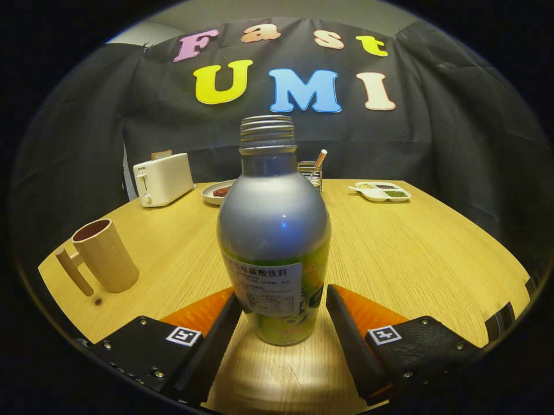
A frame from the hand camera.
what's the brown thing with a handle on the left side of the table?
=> it's a mug.
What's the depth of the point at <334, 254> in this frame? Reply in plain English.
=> The depth is 25.5 centimeters.
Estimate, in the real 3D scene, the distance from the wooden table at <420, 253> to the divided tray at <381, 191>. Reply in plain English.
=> approx 29.0 centimeters
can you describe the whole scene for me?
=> a gripper with two black and orange fingers is reaching toward a silver and green bottle on a light wooden table. a brown mug, a white toaster and some dishes sit around it. behind the table is a dark cloth backdrop with colorful letters on it.
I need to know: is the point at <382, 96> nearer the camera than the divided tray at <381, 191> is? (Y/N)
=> N
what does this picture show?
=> it shows a fisheye view of a gripper at a silver and green bottle on a wooden table, with a few kitchen items around.
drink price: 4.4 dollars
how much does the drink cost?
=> the drink costs 4.4 dollars.
